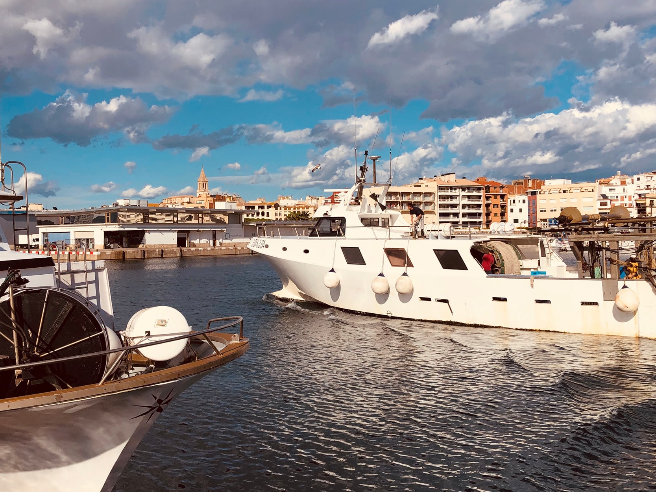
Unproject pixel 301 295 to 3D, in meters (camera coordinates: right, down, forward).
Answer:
(-1.21, 2.28, 26.53)

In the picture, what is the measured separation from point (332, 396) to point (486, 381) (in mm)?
4073

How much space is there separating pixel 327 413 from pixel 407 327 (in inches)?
378

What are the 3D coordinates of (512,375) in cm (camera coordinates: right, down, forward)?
(488, 342, 1481)

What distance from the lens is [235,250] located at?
80.1m

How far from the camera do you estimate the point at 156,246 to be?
77.4 meters

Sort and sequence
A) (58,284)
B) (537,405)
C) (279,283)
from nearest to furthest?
1. (58,284)
2. (537,405)
3. (279,283)

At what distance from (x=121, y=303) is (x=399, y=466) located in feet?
78.0

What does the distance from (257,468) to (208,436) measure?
5.86 feet

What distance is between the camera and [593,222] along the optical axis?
65.4ft

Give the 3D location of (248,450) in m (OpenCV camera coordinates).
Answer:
(-1.42, 3.69, 10.32)

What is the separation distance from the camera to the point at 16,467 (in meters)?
7.44

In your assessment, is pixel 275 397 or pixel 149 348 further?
pixel 275 397

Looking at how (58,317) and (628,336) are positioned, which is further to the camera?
(628,336)

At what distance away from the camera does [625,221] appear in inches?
747

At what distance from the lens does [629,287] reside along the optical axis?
708 inches

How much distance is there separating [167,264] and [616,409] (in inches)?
2146

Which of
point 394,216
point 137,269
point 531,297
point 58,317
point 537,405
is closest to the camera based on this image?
point 58,317

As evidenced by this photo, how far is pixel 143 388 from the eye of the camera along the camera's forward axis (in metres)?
7.17

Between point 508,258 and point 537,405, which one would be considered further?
point 508,258

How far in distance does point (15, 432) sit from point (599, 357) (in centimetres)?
1493

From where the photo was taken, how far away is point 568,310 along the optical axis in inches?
753

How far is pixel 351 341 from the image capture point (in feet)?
62.8
